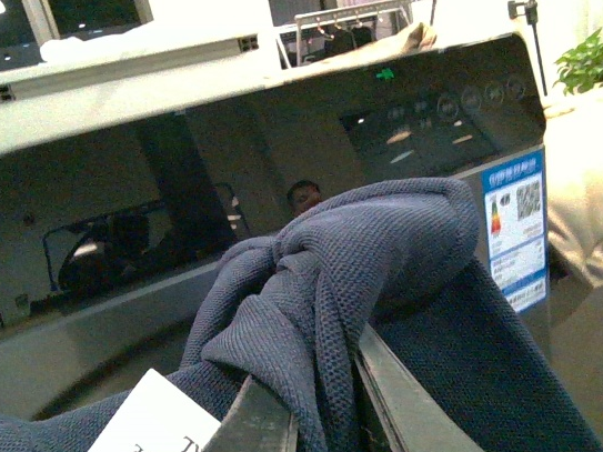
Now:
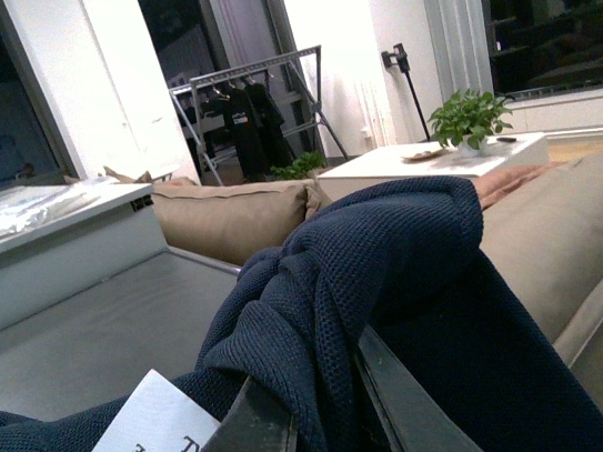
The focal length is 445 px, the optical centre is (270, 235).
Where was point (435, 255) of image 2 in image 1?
on the gripper
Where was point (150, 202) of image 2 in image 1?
[256, 46]
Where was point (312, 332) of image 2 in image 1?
on the gripper
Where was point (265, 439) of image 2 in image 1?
on the gripper
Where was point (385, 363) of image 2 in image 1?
on the gripper
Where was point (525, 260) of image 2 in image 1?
out of view
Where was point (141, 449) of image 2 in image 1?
moved
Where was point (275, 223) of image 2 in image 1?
hidden
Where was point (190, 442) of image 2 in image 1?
moved
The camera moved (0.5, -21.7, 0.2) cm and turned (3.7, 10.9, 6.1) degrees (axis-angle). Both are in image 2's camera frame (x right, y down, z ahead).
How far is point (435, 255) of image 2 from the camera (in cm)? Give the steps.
In image 1: it moves with the camera, so can't triangulate
Estimated depth: about 9.5 cm
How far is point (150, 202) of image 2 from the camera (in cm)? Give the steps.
In image 1: (256, 46)
Lens distortion: small
With the camera's turn undone = (256, 46) rotated by (-3.7, -10.9, -6.1) degrees = (152, 81)
Parallax in y = 81 - 202 = -121 px
Pixels from centre = 81 - 235 = -154 px
Depth = (focal length * move down - pixels from centre * move ahead) / parallax = (445 * (-21.7) - (-154) * 0.2) / (-121) = (-9656.5 - (-30.8)) / (-121) = -9625.7 / (-121) = 79.6 cm
